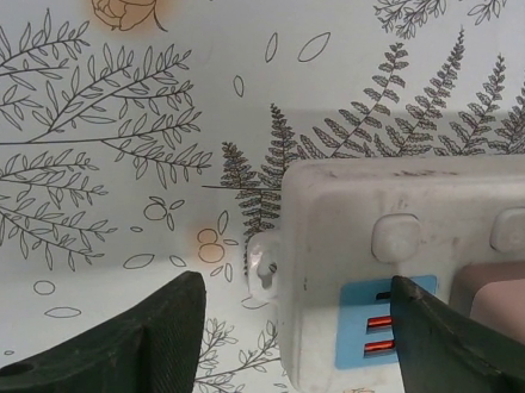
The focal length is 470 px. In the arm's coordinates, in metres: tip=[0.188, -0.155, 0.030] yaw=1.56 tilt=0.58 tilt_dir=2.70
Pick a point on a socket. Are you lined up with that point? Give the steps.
Socket: at (439, 206)
Going straight down, the gripper lands at: (295, 283)
Gap right in the image ≈ 0.044 m
Gap up in the image ≈ 0.024 m
Image right, in the arm's axes = (cos(yaw), sin(yaw)) = (cos(1.56), sin(1.56)) = (0.011, 1.000)
Image up, in the arm's axes = (-sin(yaw), cos(yaw)) = (-1.000, 0.011)
Move = gap right × image right + gap up × image up = 0.044 × (0.011, 1.000) + 0.024 × (-1.000, 0.011) = (-0.024, 0.044) m
Target = tip + move = (0.188, -0.155) + (-0.024, 0.044) = (0.164, -0.111) m
Length of the move = √((-0.024)² + 0.044²) = 0.050 m
Lined up (within 0.02 m)? 0.050 ≥ 0.02, so no
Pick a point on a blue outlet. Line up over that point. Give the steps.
Blue outlet: at (362, 324)
Going straight down, the gripper lands at: (295, 283)
Gap right in the image ≈ 0.020 m
Gap up in the image ≈ -0.015 m
Image right, in the arm's axes = (cos(yaw), sin(yaw)) = (cos(1.56), sin(1.56)) = (0.011, 1.000)
Image up, in the arm's axes = (-sin(yaw), cos(yaw)) = (-1.000, 0.011)
Move = gap right × image right + gap up × image up = 0.020 × (0.011, 1.000) + (-0.015) × (-1.000, 0.011) = (0.015, 0.020) m
Target = tip + move = (0.188, -0.155) + (0.015, 0.020) = (0.203, -0.135) m
Length of the move = √(0.015² + 0.020²) = 0.025 m
Lined up before moving (within 0.02 m)? 0.025 ≥ 0.02, so no
